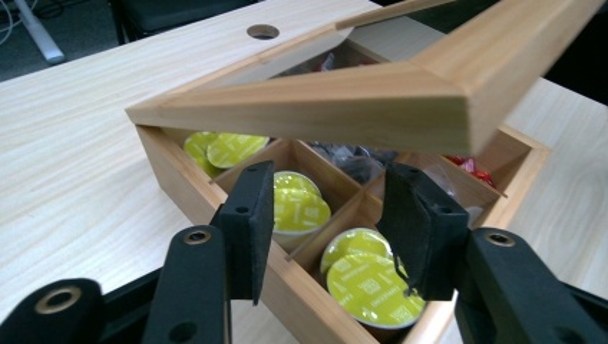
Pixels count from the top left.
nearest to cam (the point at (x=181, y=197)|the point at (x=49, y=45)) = point at (x=181, y=197)
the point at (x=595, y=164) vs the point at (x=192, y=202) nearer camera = point at (x=192, y=202)
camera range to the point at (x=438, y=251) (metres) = 0.070
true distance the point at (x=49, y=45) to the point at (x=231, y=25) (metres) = 1.445
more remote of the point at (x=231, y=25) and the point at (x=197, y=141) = point at (x=231, y=25)
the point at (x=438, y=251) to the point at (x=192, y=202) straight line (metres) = 0.185
